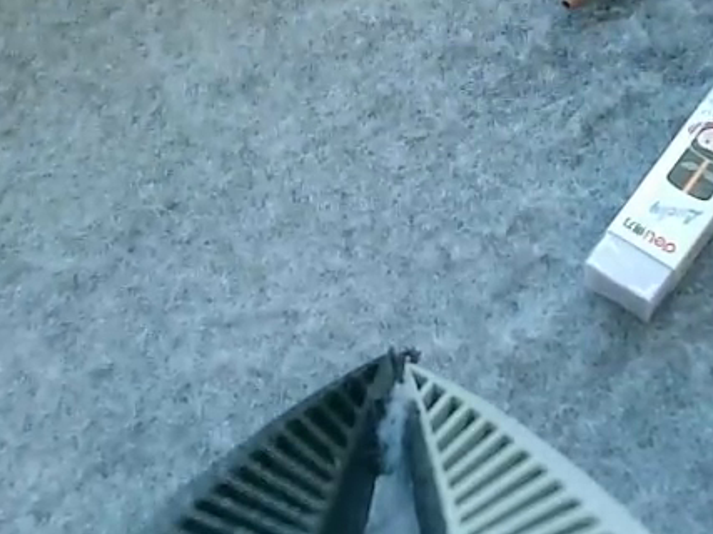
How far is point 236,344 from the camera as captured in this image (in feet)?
0.59

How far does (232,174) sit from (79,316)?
52mm

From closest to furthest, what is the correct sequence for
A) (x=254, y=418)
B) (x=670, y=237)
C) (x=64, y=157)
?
1. (x=670, y=237)
2. (x=254, y=418)
3. (x=64, y=157)

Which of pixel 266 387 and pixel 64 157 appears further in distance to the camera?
pixel 64 157

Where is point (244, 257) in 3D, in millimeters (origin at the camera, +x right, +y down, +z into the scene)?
(-27, -2, 189)

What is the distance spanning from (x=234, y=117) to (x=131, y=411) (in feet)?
0.26

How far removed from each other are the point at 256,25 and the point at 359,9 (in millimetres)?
31

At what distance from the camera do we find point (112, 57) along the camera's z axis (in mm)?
227

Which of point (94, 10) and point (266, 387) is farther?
point (94, 10)

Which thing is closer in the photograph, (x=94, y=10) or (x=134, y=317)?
(x=134, y=317)

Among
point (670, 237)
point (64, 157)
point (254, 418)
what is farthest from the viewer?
point (64, 157)

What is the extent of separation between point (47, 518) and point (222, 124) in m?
0.10

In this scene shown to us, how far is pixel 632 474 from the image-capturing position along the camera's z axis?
0.470 feet

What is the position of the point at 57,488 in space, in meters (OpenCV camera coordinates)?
(-0.067, 0.050, 0.179)

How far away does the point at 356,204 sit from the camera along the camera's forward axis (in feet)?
0.60

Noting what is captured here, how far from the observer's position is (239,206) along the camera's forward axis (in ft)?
0.64

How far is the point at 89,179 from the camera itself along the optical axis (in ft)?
0.69

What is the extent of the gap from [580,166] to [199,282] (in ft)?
0.31

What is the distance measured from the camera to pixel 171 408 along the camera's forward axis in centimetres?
18.0

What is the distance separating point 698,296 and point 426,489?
7.9 centimetres

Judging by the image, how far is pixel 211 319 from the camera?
18.5 cm

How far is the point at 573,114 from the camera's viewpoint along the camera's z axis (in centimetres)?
17.3

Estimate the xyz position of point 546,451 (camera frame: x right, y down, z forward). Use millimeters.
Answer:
(25, 24, 99)
